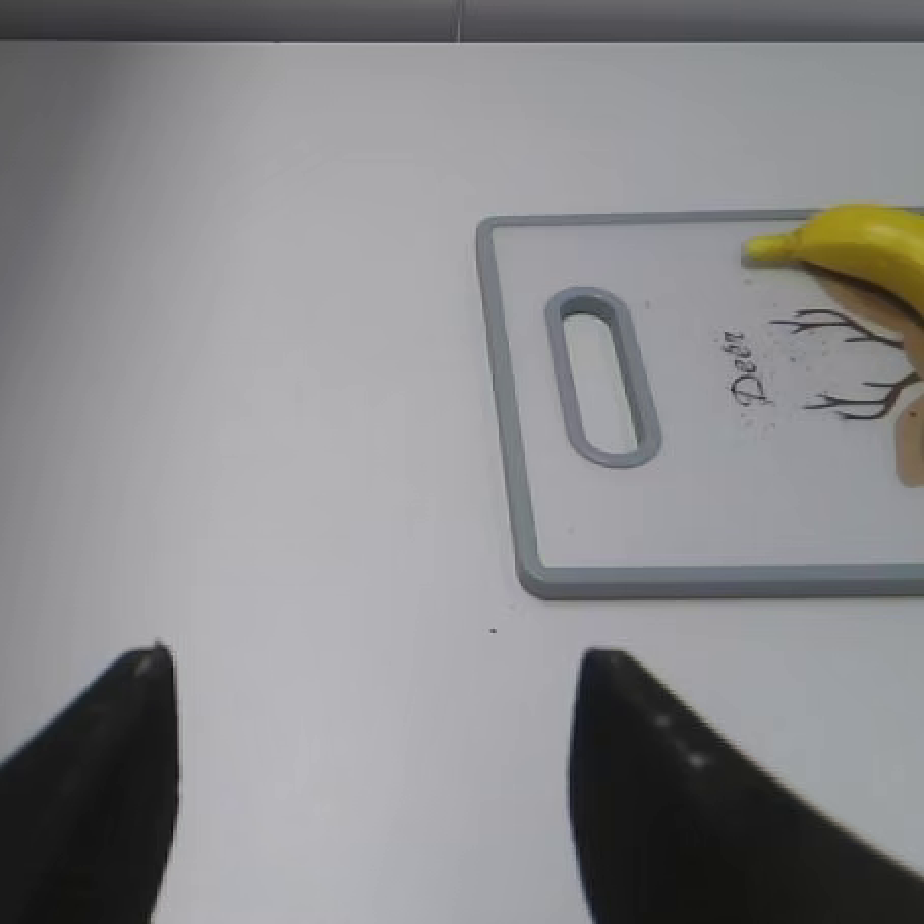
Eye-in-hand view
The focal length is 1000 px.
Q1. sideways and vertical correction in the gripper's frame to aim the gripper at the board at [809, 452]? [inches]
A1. 7.3 in to the right / 2.8 in down

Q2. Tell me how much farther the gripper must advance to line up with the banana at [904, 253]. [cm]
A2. around 36.1 cm

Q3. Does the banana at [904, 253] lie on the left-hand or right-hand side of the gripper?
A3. right

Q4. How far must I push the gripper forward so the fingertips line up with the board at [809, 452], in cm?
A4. around 29.5 cm

